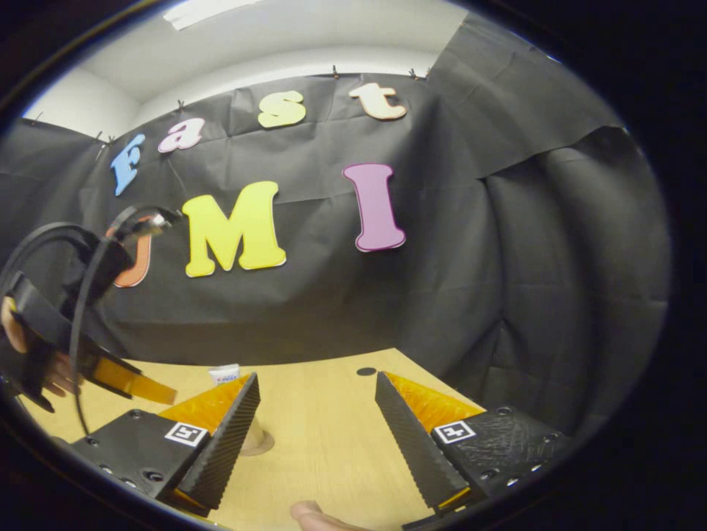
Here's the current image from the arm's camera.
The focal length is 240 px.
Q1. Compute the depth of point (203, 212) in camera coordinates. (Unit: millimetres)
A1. 681

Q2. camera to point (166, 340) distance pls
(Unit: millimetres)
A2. 580

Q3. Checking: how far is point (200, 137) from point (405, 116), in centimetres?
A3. 86.6

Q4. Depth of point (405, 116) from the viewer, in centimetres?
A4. 75.1

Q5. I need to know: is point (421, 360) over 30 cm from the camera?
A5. yes

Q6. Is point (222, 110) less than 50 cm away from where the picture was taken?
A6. no

